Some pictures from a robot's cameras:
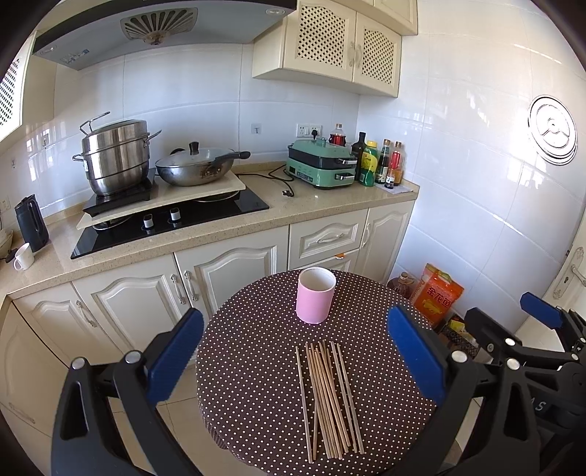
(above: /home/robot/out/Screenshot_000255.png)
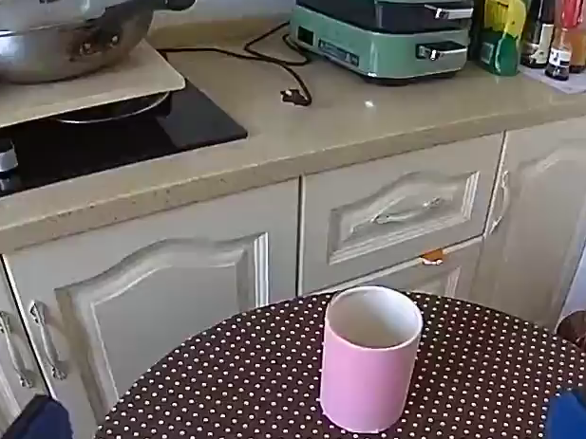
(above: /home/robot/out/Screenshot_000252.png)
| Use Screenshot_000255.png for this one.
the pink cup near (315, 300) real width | 78 millimeters |
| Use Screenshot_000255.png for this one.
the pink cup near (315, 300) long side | 133 millimeters |
